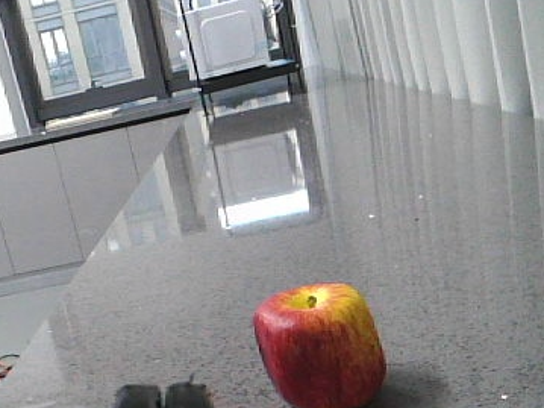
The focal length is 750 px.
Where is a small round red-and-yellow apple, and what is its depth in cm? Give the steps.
Position in the image: (318, 340)
Opposite edges: (265, 366), (376, 333)
Apparent span = √((376 - 265)² + (366 - 333)²) = 116 px
Physical span ≈ 6.3 cm
Distance from the camera = focal length × physical span / apparent span = 750 × 6.3 / 116 = 40.7 cm
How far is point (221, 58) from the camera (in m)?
2.790
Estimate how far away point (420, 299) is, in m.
0.563
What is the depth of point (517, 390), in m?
0.405
